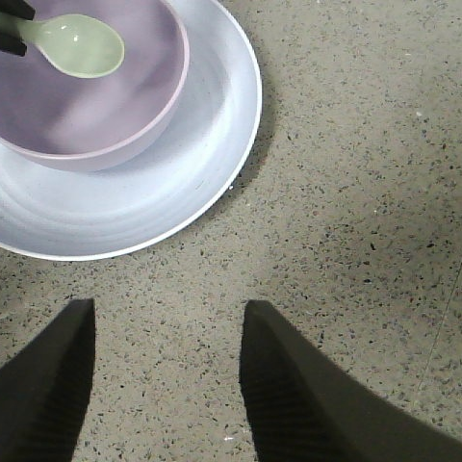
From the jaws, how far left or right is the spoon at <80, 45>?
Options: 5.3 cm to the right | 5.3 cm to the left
5.3 cm to the left
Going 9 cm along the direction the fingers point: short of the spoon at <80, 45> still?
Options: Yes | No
Yes
